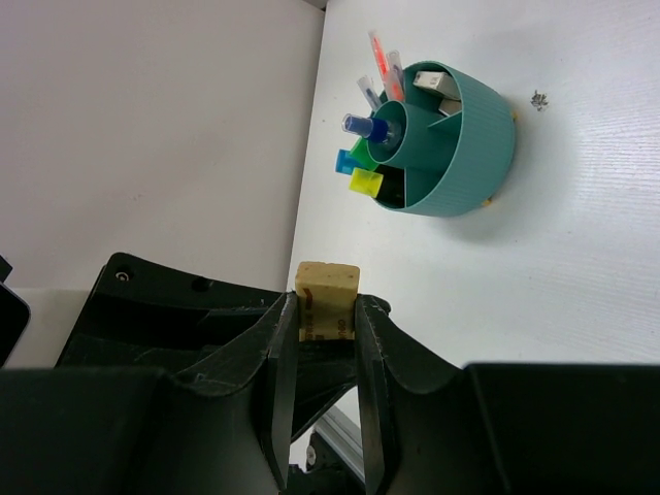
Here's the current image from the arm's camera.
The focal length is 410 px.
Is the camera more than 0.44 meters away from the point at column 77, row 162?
yes
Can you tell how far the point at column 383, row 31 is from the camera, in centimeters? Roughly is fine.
61 centimeters
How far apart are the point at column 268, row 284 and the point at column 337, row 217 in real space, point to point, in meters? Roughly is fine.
0.24 meters
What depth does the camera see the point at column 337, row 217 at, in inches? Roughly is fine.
27 inches
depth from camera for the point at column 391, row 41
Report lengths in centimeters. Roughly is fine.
59 centimeters
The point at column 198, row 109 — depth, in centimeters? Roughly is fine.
71 centimeters
